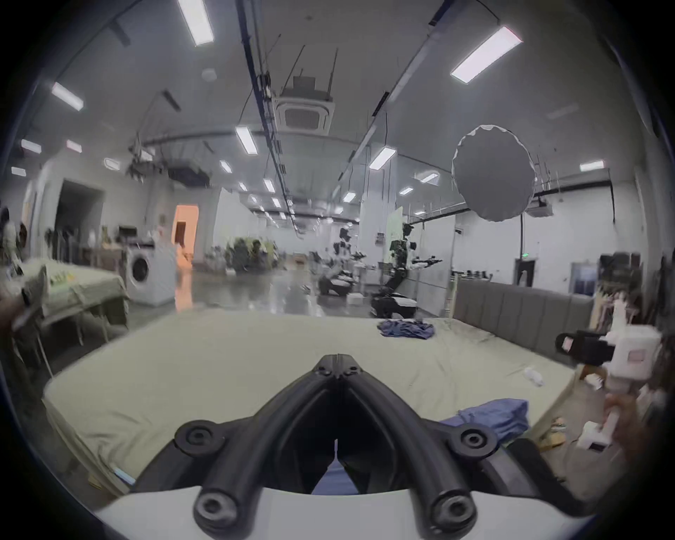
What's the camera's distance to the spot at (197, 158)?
5.44 m.
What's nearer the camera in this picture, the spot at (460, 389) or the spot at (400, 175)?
The spot at (460, 389).
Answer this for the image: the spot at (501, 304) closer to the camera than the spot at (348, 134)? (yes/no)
Yes.
